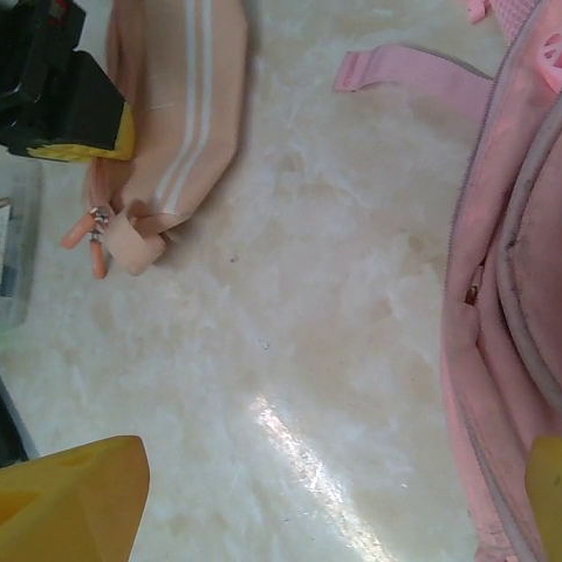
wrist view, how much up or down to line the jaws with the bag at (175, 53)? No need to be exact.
up by 8 centimetres

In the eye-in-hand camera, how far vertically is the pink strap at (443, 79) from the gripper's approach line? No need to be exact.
up by 7 centimetres

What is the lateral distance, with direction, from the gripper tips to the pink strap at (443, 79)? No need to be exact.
right by 6 centimetres

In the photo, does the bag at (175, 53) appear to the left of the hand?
yes

